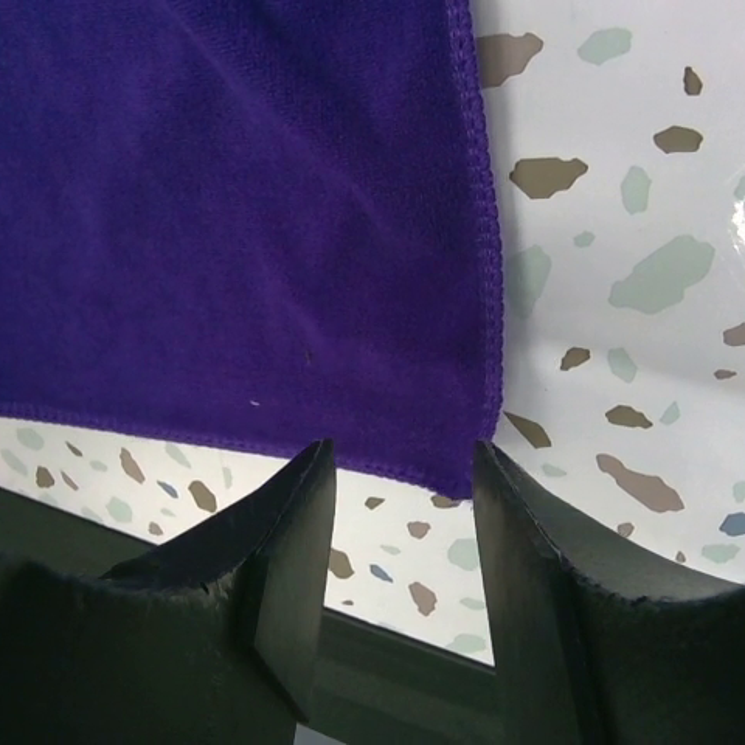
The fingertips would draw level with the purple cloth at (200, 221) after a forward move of 8.4 cm.
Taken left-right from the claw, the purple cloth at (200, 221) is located 6.6 cm left.
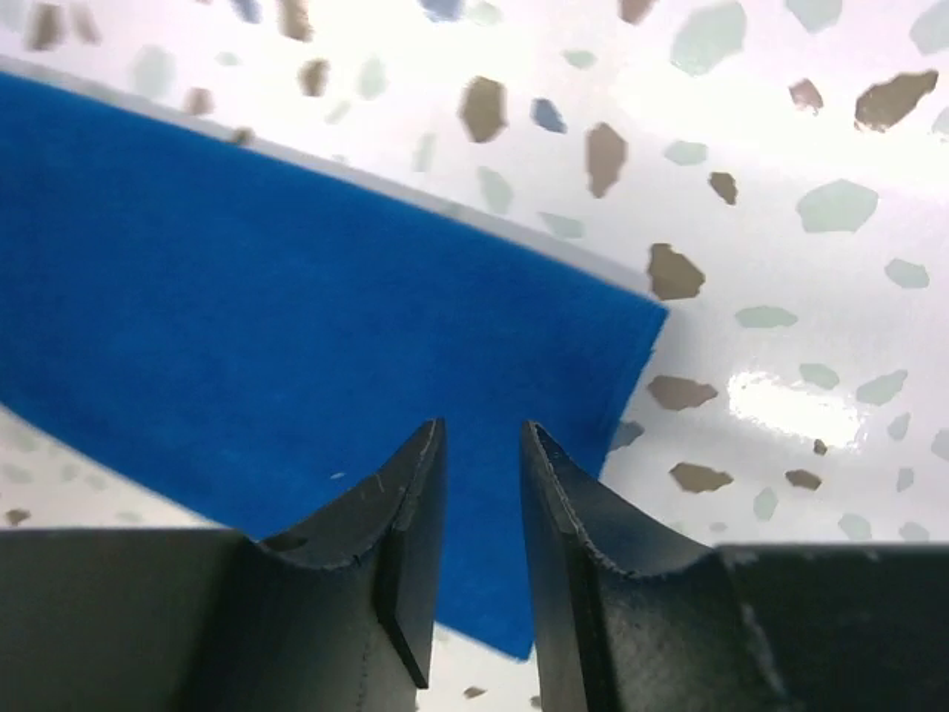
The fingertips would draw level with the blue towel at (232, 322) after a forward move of 6.9 cm.
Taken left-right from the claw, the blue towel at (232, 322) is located 9.4 cm left.
